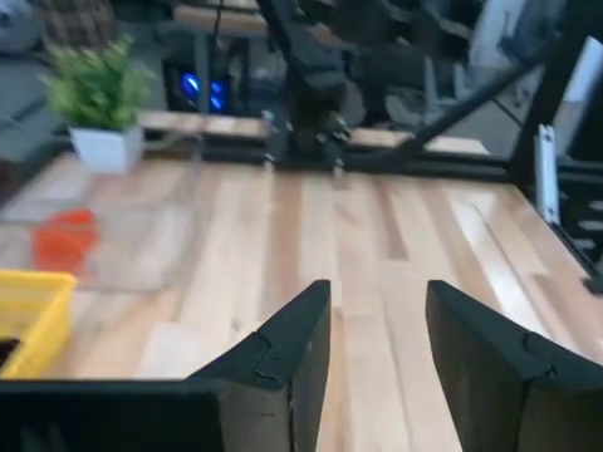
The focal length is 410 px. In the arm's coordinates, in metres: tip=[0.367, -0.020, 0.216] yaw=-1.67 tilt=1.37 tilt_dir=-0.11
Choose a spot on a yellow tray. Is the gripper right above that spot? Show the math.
Yellow tray: at (10, 303)
Where the gripper would land: below the picture
Error right in the picture ≈ -0.278 m
Error up in the picture ≈ 0.167 m
Picture right, in the arm's axes = (cos(yaw), sin(yaw)) = (cos(-1.67), sin(-1.67)) = (-0.099, -0.995)
Picture up, in the arm's axes = (-sin(yaw), cos(yaw)) = (0.995, -0.099)
Move = error right × picture right + error up × picture up = -0.278 × (-0.099, -0.995) + 0.167 × (0.995, -0.099) = (0.194, 0.260) m
Target = tip + move = (0.367, -0.020) + (0.194, 0.260) = (0.561, 0.240) m
Length of the move = √(0.194² + 0.260²) = 0.324 m
Lined up (within 0.02 m)? 0.324 ≥ 0.02, so no
